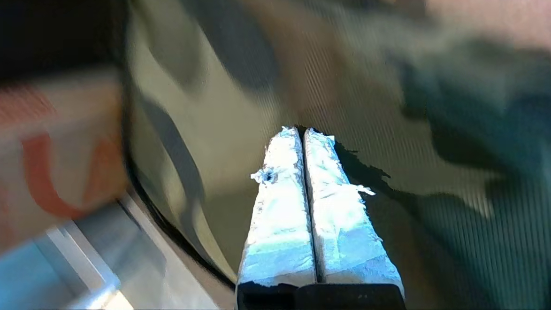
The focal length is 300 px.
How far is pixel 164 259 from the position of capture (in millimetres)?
617

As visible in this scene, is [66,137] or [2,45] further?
[66,137]

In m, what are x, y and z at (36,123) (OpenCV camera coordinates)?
(-0.227, -0.030, 0.285)

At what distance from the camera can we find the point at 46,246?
68.7 cm

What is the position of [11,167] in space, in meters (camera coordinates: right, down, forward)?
(-0.252, 0.012, 0.284)

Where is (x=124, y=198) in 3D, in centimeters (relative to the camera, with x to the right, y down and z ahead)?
(-30.6, 8.8, 60.8)

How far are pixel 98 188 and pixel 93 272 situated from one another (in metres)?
0.167

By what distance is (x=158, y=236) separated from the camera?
1.948ft

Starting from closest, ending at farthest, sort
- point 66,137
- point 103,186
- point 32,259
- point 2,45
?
1. point 2,45
2. point 66,137
3. point 103,186
4. point 32,259

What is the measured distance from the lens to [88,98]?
0.327 meters

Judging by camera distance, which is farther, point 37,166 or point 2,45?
point 37,166

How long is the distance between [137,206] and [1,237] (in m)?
0.219

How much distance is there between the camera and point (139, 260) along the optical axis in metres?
0.701

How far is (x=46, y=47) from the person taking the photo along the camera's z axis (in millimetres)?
277

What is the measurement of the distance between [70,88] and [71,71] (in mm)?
18

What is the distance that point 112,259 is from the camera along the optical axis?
0.570 metres

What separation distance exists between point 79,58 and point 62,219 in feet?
0.990

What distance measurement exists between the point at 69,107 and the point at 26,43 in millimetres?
69

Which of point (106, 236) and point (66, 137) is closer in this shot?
point (66, 137)

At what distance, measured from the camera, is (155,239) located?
60.4cm

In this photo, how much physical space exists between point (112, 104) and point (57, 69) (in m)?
0.060

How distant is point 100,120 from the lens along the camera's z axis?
33.3 centimetres

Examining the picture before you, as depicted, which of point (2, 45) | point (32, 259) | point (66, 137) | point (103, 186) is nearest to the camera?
point (2, 45)
